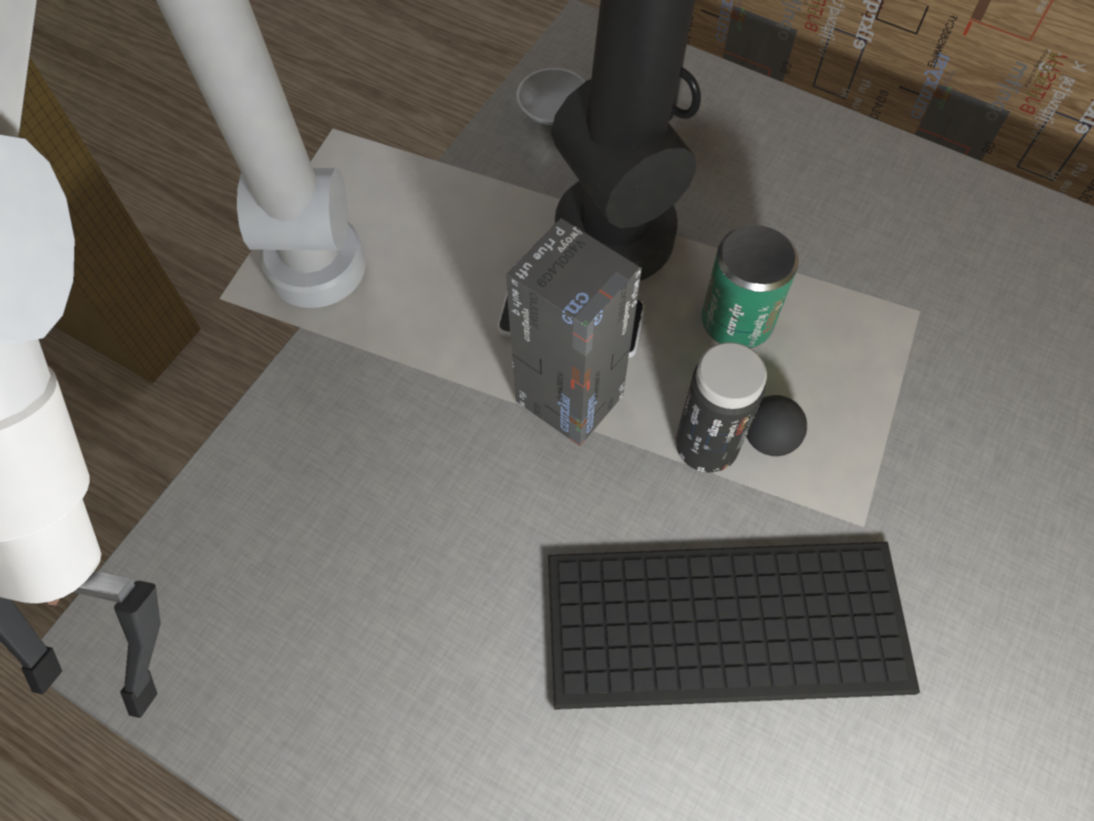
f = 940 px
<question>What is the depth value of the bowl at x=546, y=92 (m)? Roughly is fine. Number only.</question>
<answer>1.08</answer>
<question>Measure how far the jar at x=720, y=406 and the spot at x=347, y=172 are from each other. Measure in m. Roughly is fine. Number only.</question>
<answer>0.53</answer>
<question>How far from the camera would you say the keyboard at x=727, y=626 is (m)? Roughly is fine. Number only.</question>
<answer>0.79</answer>
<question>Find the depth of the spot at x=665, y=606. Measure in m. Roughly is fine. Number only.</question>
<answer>0.80</answer>
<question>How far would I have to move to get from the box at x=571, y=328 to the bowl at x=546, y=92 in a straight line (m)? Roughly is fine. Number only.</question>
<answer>0.48</answer>
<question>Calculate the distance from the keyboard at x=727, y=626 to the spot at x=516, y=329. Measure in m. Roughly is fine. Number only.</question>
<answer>0.31</answer>
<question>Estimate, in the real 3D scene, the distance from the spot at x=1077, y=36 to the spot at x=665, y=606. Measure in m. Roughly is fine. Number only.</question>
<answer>0.83</answer>
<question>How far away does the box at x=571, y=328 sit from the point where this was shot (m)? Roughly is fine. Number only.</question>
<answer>0.71</answer>
